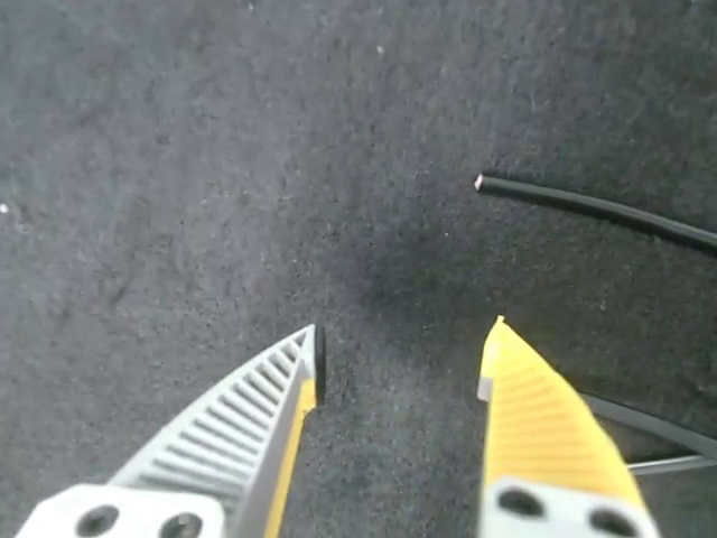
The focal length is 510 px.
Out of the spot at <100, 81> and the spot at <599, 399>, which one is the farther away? The spot at <599, 399> lies farther out.
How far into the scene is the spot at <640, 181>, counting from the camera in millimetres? Roughly 126 millimetres from the viewpoint.
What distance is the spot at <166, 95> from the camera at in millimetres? The spot at <166, 95> sits about 122 millimetres away.
